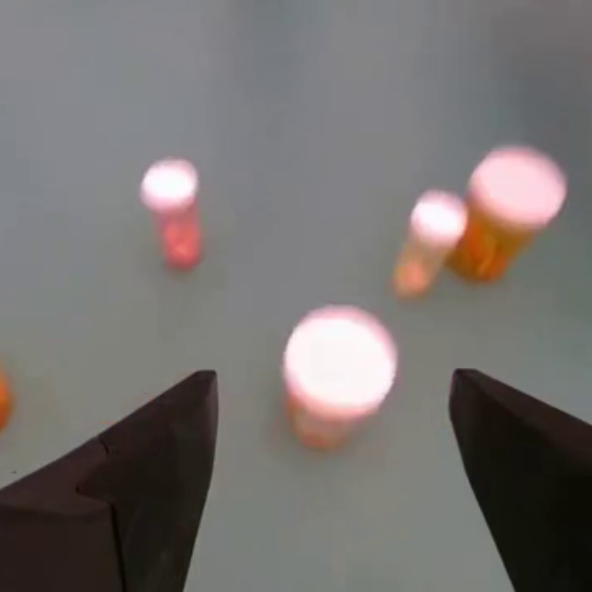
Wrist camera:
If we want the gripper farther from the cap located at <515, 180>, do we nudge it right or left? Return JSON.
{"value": "left"}
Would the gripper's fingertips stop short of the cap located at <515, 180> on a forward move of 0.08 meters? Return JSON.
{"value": true}
